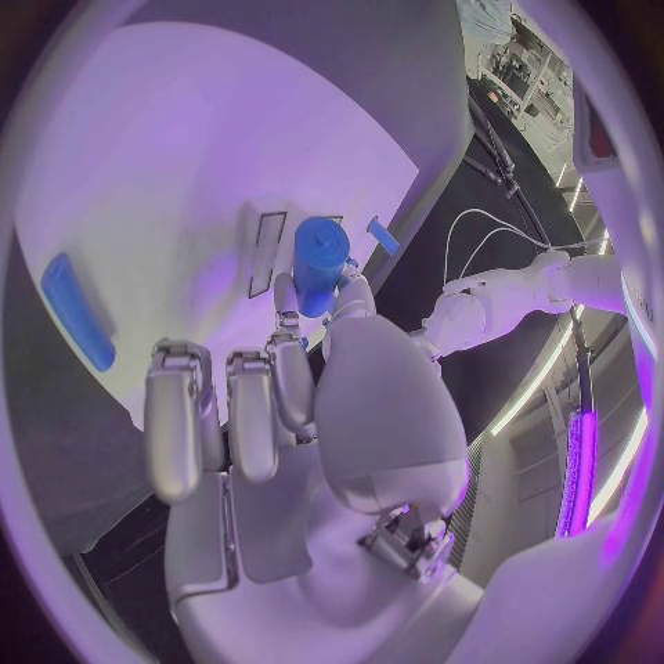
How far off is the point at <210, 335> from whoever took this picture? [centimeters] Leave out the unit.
13.3
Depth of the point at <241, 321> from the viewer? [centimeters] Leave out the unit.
15.6
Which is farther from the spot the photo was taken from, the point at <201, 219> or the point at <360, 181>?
point at <360, 181>
